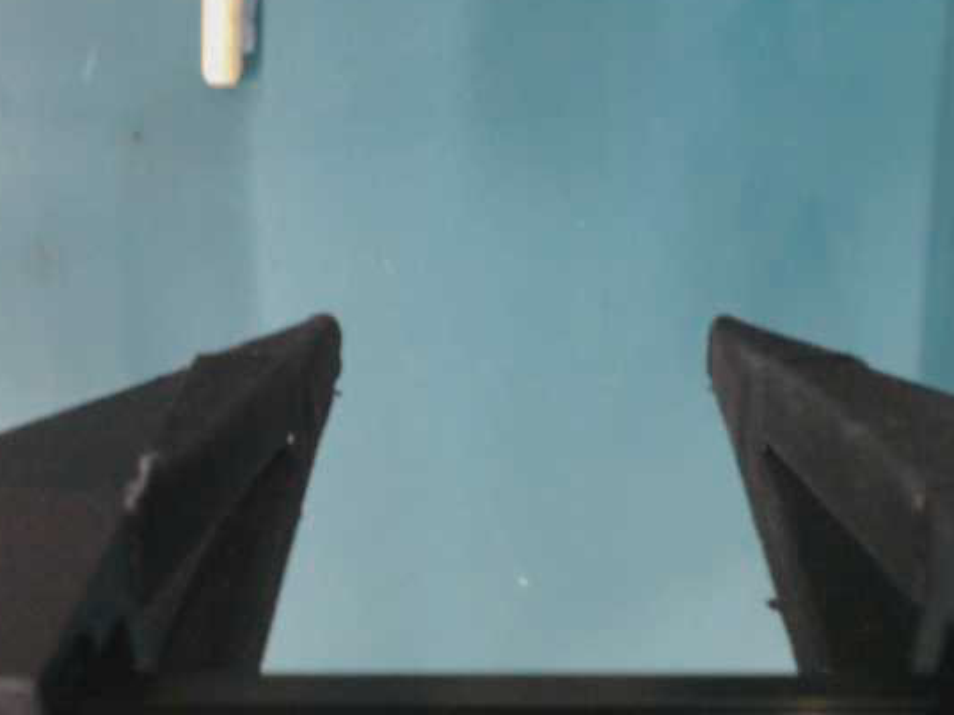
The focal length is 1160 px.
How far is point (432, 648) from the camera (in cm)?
25.1
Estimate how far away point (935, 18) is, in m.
0.241
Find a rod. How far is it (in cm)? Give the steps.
Location: (222, 25)
Opposite edges: (201, 24), (258, 24)
Apparent span = 258 - 201 = 57 px
Actual span ≈ 1.2 cm
Depth = focal length × actual span / apparent span = 1160 × 1.2 / 57 = 24.4 cm
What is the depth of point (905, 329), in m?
0.245
